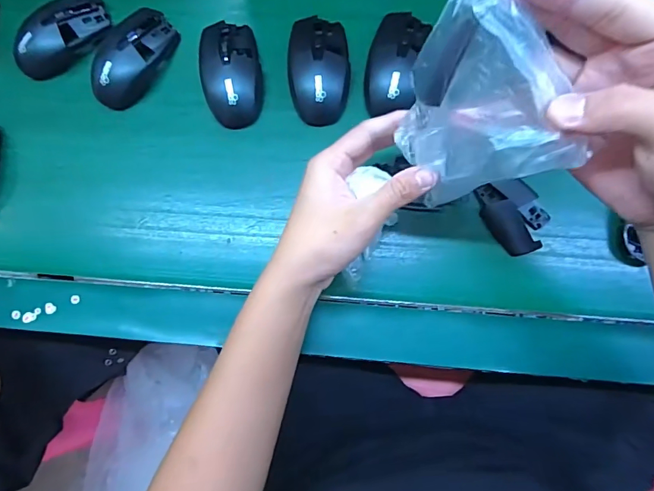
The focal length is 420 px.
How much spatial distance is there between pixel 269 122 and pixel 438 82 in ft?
0.714

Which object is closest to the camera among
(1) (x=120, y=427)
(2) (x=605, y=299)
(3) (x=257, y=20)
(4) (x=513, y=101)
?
(4) (x=513, y=101)

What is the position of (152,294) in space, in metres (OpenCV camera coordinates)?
(-0.170, 0.048, 0.400)

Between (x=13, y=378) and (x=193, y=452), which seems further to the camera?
(x=13, y=378)

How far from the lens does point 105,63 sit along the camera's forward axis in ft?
1.287

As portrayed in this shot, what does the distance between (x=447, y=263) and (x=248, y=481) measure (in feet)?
0.837

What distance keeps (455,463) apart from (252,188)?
0.309 meters

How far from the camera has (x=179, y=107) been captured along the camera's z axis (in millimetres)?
418

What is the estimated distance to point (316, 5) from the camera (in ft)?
1.425

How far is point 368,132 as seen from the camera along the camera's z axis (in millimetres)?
315

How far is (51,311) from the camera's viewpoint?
1.289 ft

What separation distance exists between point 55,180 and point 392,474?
41.9cm

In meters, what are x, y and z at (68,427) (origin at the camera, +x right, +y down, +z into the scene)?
(-0.710, 0.500, 1.104)

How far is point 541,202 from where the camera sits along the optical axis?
390 millimetres

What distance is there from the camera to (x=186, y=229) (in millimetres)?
401

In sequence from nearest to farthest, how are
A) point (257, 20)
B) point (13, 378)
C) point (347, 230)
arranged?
1. point (347, 230)
2. point (257, 20)
3. point (13, 378)

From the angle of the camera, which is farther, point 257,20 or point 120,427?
point 120,427

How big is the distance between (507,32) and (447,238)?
0.710ft

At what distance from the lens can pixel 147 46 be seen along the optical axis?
403 millimetres

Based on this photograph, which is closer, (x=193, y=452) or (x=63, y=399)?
(x=193, y=452)

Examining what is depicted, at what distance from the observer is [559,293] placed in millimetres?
400

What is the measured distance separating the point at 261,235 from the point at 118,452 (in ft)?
2.082

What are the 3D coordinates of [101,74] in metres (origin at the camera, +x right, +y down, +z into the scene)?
(-0.213, -0.161, 0.394)
